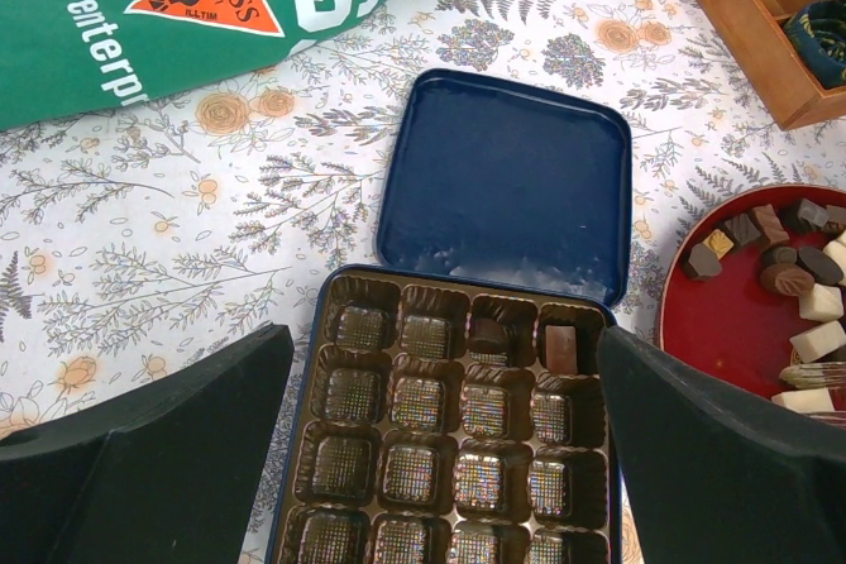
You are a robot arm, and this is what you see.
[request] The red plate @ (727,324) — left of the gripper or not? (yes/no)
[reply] No.
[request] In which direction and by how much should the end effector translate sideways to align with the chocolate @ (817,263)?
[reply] 11.2 inches to the right.
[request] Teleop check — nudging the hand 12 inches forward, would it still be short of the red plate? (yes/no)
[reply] No.
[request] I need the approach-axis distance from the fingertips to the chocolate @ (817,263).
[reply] 7.4 inches.
